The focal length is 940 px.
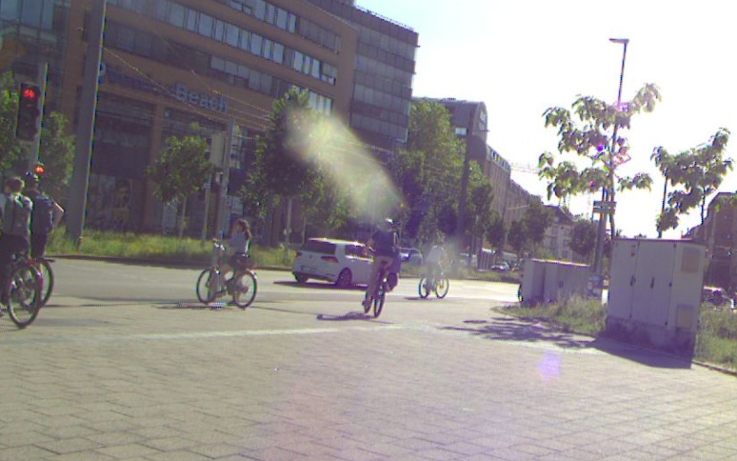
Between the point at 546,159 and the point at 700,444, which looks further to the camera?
the point at 546,159

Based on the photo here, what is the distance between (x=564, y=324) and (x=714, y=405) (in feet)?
35.1

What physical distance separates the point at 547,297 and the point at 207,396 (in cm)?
1919

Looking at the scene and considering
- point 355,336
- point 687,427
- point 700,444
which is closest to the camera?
point 700,444

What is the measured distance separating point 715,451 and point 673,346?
29.3 ft

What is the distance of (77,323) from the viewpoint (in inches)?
519

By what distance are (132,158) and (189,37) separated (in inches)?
436

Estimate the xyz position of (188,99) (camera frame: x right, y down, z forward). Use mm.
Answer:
(-14465, -10465, 83899)

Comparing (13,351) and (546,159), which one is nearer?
(13,351)

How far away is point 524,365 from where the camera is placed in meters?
12.0

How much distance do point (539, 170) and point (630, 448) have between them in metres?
17.8

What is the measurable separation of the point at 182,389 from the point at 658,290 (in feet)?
33.5

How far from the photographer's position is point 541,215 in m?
67.9

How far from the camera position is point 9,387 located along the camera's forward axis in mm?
7982

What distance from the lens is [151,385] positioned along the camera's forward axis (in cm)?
852

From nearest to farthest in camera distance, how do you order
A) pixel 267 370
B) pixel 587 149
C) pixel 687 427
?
pixel 687 427, pixel 267 370, pixel 587 149

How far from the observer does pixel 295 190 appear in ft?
122

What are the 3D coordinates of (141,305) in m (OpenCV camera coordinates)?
(-3.80, 1.27, 17.32)

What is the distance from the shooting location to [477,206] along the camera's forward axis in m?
58.2

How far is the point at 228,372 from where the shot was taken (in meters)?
9.48

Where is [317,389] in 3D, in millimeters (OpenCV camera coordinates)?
(-436, 1403, 8836)

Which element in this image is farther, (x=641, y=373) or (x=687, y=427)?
(x=641, y=373)

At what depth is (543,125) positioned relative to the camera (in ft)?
77.2
